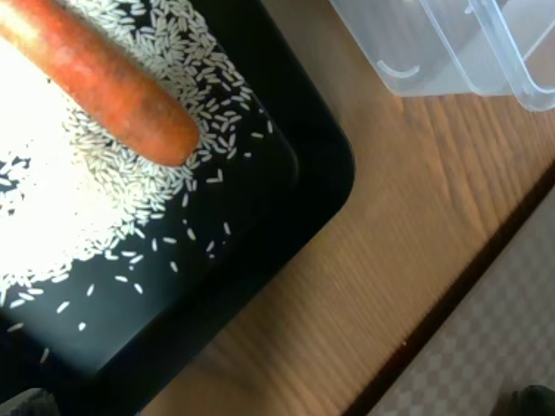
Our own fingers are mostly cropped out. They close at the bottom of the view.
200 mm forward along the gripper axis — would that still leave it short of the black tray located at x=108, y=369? Nope.
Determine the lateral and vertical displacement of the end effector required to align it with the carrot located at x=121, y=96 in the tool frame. Left: 65 mm, up: 42 mm.
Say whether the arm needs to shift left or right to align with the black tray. Left.
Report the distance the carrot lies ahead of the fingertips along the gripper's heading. Roughly 126 mm.
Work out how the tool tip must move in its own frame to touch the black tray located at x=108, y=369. Left: 86 mm, down: 84 mm, forward: 110 mm.
